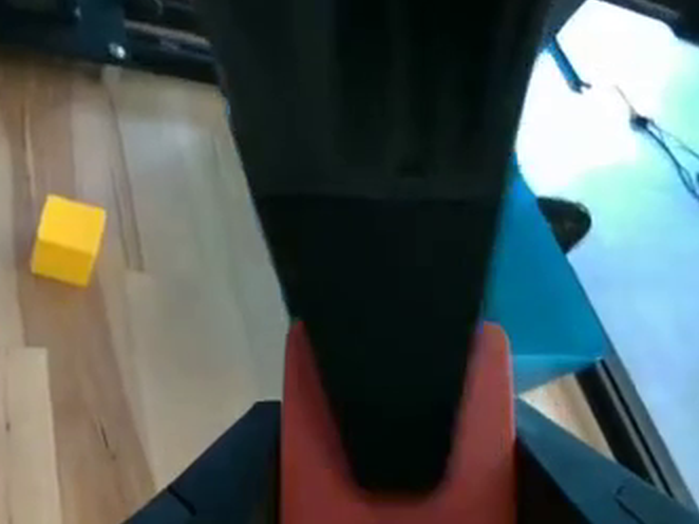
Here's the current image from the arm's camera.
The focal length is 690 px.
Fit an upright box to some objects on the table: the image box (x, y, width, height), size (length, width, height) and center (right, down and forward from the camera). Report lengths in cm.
yellow cube: [30, 194, 76, 93], [3.2, 3.0, 3.0], [-14.5, -0.9, 34.8] cm

